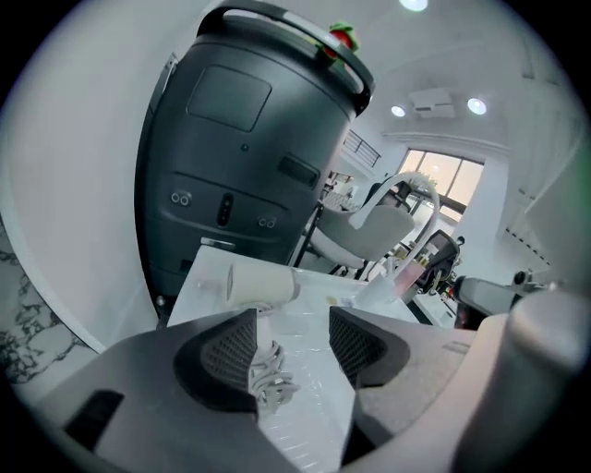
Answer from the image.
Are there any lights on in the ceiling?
Yes, several round ceiling lights are lit.
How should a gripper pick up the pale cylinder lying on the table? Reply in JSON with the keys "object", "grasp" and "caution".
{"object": "pale cylinder lying on its side", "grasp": "close the two fingers across its curved sides near the middle, then lift straight up", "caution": "grip gently so it doesn't roll or get squashed, and avoid snagging the cord beside it"}
How far off is the spot at pixel (391,168) from whoever took this picture? Use a full sentence.
The spot at pixel (391,168) lies at roughly 5095 millimetres from the camera.
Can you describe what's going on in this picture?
A gripper with two dark, textured fingers is held open over a white table that has a pale cylinder and a bundled light-coloured cord on it. Behind the table stands a big dark grey machine or case, with a bright white room, chairs and a large window further back. The wide-angle lens makes everything look curved and tilted.
how far is it the spot at pixel (391,168) to the point seen at (262,282)
Use a full sentence.
The distance from the spot at pixel (391,168) to the point seen at (262,282) is 7275 millimetres.
